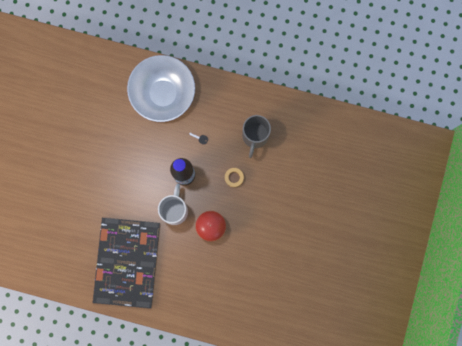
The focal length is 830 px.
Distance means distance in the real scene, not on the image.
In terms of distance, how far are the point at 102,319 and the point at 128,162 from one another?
39.40 inches

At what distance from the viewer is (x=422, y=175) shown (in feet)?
7.50

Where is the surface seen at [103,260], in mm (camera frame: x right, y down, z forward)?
(-346, 238, 2248)

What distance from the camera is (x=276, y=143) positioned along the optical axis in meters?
2.30

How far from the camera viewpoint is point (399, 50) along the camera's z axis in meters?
3.19

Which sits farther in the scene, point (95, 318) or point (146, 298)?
point (95, 318)

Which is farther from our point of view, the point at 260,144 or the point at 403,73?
the point at 403,73

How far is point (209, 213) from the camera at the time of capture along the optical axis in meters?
2.21

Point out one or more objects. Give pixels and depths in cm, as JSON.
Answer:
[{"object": "bottle", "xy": [182, 171], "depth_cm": 209.1}, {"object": "bowl", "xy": [161, 88], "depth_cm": 230.9}]

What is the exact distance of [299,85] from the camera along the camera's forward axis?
3180 mm

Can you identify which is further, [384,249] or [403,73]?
[403,73]

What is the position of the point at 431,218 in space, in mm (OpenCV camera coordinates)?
(550, 126, 2273)

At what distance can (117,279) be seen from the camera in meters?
2.24

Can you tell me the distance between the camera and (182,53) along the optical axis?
3.19m

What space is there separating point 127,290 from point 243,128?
539 millimetres

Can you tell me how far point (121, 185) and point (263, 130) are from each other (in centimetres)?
42.0

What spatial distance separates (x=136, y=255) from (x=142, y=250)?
0.02 meters

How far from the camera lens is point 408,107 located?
3.17 m
